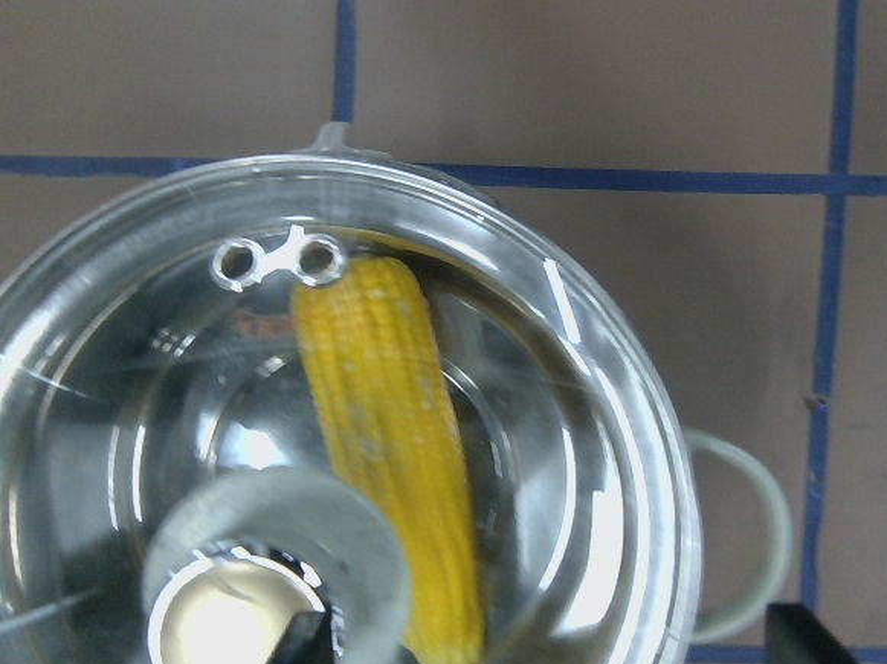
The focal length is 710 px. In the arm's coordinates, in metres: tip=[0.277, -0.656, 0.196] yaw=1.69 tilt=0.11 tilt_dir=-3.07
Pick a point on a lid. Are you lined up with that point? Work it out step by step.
Lid: at (158, 388)
Spot straight below the gripper: (518, 498)
Offset right in the image: about -0.145 m
Offset up in the image: about 0.053 m
Image right, in the arm's axes = (cos(yaw), sin(yaw)) = (cos(1.69), sin(1.69)) = (-0.119, 0.993)
Image up, in the arm's axes = (-sin(yaw), cos(yaw)) = (-0.993, -0.119)
Move = offset right * image right + offset up * image up = -0.145 * (-0.119, 0.993) + 0.053 * (-0.993, -0.119) = (-0.035, -0.150) m
Goal = tip + move = (0.277, -0.656) + (-0.035, -0.150) = (0.242, -0.806) m
Length of the move = sqrt((-0.035)^2 + (-0.150)^2) = 0.154 m
Lined up (within 0.02 m)? 0.154 >= 0.02, so no
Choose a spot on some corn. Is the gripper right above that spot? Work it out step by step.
Corn: at (368, 350)
Spot straight below the gripper: (518, 498)
Offset right in the image: about -0.054 m
Offset up in the image: about 0.065 m
Image right, in the arm's axes = (cos(yaw), sin(yaw)) = (cos(1.69), sin(1.69)) = (-0.119, 0.993)
Image up, in the arm's axes = (-sin(yaw), cos(yaw)) = (-0.993, -0.119)
Move = offset right * image right + offset up * image up = -0.054 * (-0.119, 0.993) + 0.065 * (-0.993, -0.119) = (-0.058, -0.061) m
Goal = tip + move = (0.277, -0.656) + (-0.058, -0.061) = (0.219, -0.717) m
Length of the move = sqrt((-0.058)^2 + (-0.061)^2) = 0.084 m
Lined up (within 0.02 m)? 0.084 >= 0.02, so no
